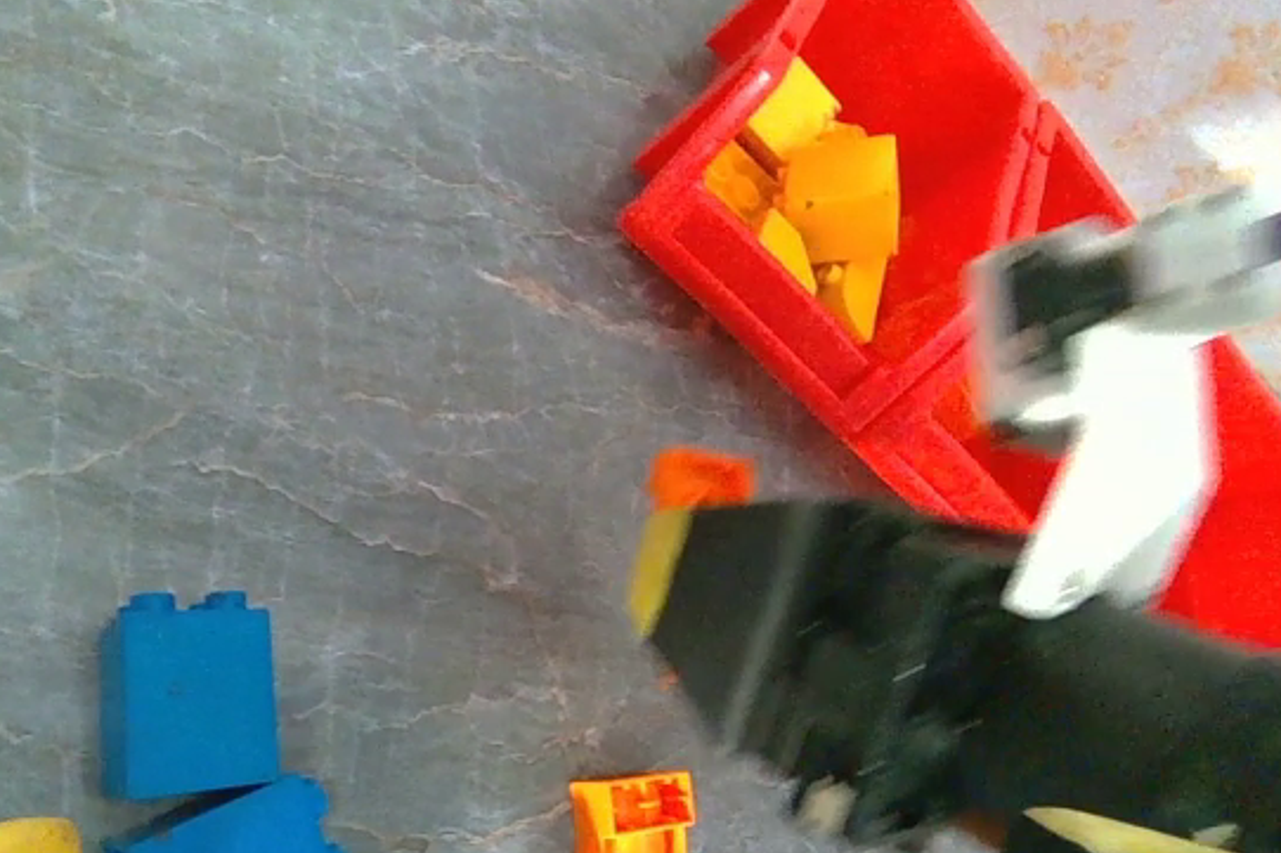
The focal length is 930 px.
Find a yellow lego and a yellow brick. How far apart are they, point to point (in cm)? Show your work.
Yellow lego: pixel (781, 237), depth: about 34.3 cm
Yellow brick: pixel (837, 197), depth: about 34.5 cm
Difference in the image plane: about 2.7 cm
Depth difference = 34.5 - 34.3 = 0.2 cm
Straight-line distance = sqrt(difference in the image plane^2 + depth difference^2) = sqrt(2.7^2 + 0.2^2) = 2.7 cm
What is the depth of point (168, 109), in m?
0.261
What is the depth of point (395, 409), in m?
0.278
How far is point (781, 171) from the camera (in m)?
0.361
